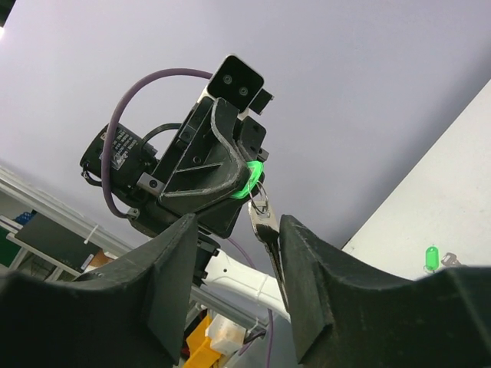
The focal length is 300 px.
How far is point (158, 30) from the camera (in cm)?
65.4
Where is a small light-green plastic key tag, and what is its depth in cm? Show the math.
Location: (252, 182)
Opposite edges: (239, 198), (258, 161)
Span in the image = √((258 - 239)² + (198 - 161)²) = 42 px
True span ≈ 2.2 cm
Depth = focal length × true span / span in the image = 300 × 2.2 / 42 = 15.7 cm
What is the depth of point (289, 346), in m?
0.72
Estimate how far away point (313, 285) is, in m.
0.08
